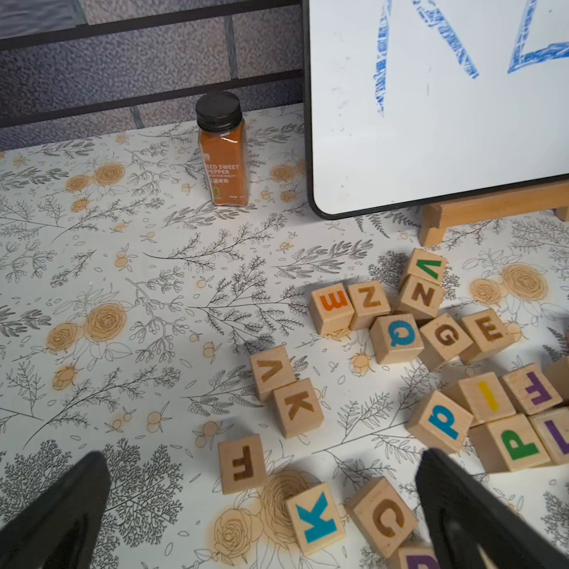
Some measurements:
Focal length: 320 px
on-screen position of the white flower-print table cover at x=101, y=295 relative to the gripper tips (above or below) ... above
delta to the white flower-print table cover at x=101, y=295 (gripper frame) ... left 16.1 cm, down 7.0 cm, forward 22.3 cm
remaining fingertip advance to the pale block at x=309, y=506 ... 6.0 cm
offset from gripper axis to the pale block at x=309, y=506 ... right 3.2 cm, down 12.4 cm
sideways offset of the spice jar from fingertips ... left 3.4 cm
